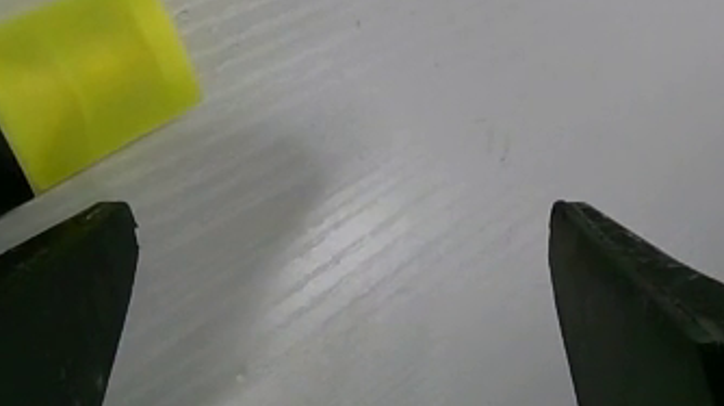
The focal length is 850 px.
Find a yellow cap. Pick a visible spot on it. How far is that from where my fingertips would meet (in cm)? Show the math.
Where the fingertips would meet: at (332, 220), depth: about 14.9 cm
Yellow cap: at (83, 72), depth: about 13.2 cm
Ahead = object depth - fingertip depth = 13.2 - 14.9 = -1.7 cm
Right of the fingertips: about -3.8 cm
Down from the fingertips: about -2.5 cm
Total distance = sqrt(ahead^2 + right^2 + down^2) = sqrt((-1.7)^2 + (-3.8)^2 + (-2.5)^2) = 4.9 cm
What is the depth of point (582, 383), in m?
0.13
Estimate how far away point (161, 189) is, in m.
0.15
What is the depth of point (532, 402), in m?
0.20
